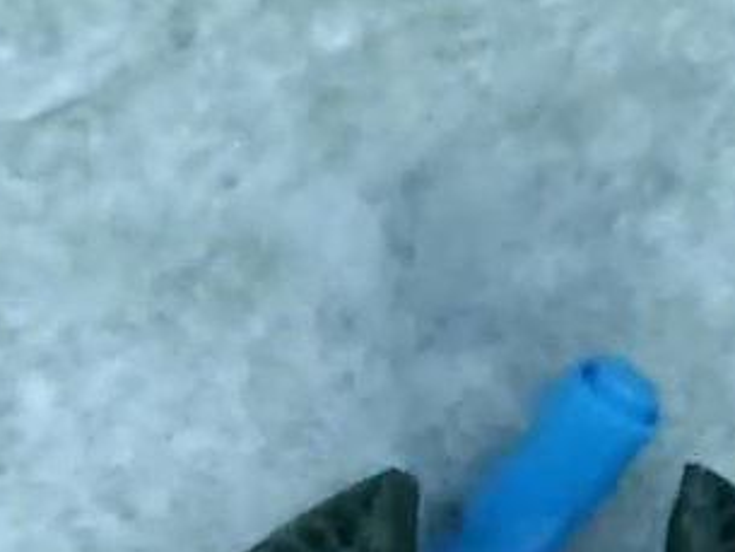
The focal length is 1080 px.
In camera coordinates, the spot at 526,15 has a depth of 11.4 centimeters.
The distance separating the spot at 157,459 and the spot at 85,220 is roughly 3.3 centimeters.
The estimated depth of the spot at 418,220 from the camera is 12.5 centimeters.
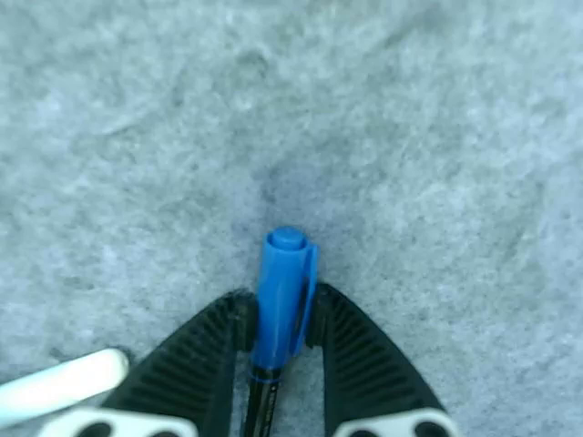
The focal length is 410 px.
In camera coordinates, the spot at 244,292 has a depth of 12.5 centimeters.
The distance separating the spot at 365,337 and the spot at 60,317 is roughly 9.4 centimeters.
The estimated depth of the spot at 365,337 from the camera is 10.2 centimeters.
